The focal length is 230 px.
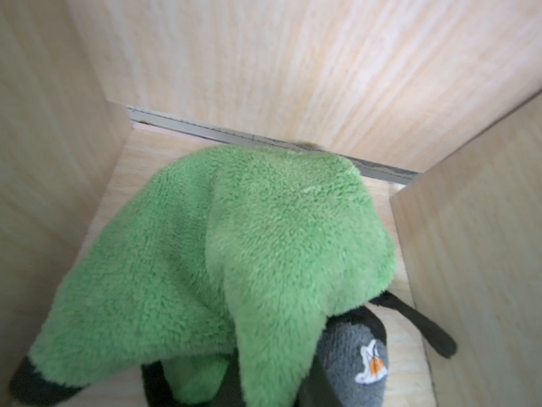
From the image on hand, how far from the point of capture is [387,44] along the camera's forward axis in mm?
81

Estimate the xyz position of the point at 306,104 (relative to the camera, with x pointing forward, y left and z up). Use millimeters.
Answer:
(105, -17, 43)

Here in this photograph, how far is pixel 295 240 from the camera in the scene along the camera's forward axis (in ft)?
0.252

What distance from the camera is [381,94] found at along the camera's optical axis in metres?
0.099

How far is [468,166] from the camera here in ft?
0.389

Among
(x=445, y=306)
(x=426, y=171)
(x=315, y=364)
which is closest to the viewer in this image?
(x=315, y=364)

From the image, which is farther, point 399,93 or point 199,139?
point 199,139

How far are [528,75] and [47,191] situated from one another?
18.8 centimetres

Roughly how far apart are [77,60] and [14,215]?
5.5 cm

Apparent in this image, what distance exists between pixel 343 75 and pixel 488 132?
8.2 cm

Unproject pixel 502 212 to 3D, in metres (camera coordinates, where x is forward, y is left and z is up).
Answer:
(0.101, -0.104, -0.004)

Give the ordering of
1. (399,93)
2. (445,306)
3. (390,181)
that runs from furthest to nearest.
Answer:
(390,181) → (445,306) → (399,93)

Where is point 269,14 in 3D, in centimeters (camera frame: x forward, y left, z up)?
(7.5, 0.0, 5.9)

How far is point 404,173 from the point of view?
162mm

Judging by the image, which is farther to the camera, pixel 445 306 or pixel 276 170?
pixel 445 306

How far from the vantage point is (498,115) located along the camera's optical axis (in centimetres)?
10.5

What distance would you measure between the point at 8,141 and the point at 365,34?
0.378 ft

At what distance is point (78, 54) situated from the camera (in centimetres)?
8.5

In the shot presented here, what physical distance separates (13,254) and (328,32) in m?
0.125

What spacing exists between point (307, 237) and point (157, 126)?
11.5 cm

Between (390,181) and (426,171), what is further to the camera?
(390,181)

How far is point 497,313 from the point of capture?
0.097 m

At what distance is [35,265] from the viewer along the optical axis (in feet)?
0.272
